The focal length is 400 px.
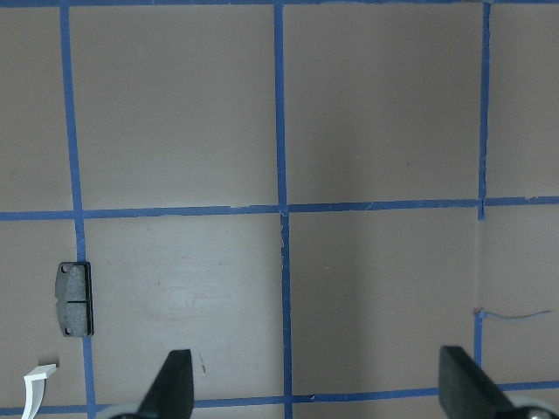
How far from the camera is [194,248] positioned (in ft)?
1.58

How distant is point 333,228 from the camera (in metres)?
0.49

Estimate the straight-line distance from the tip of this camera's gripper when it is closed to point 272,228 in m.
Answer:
0.33

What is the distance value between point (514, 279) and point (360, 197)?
22.2cm

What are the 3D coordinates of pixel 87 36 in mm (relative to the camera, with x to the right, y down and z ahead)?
(-218, -197, 455)

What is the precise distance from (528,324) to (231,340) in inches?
14.79

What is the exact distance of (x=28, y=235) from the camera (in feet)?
1.55

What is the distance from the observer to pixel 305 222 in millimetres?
486

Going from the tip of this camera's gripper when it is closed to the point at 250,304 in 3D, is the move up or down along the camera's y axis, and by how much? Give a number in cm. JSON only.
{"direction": "down", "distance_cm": 5.6}

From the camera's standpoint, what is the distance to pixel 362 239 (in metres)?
0.49

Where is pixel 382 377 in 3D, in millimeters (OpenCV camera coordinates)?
(126, 210, 510)

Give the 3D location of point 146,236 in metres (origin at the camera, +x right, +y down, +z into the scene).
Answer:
(-0.160, 0.030, 0.479)

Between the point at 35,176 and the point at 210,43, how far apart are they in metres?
0.25

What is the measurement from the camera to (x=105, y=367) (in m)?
0.49

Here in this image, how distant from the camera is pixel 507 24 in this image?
47.7cm

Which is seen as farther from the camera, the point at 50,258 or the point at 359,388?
the point at 359,388

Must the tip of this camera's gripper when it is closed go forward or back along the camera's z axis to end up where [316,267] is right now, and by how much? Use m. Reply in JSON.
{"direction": "forward", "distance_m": 0.332}

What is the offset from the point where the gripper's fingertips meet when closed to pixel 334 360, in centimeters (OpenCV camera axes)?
(5.4, 12.8, 34.4)

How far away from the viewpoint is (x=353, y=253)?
0.49 m

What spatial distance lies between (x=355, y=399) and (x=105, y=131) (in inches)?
17.50

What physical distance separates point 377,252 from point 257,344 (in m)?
0.19

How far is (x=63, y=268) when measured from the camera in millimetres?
475

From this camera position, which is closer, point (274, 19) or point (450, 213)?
point (274, 19)

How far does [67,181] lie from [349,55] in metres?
0.36
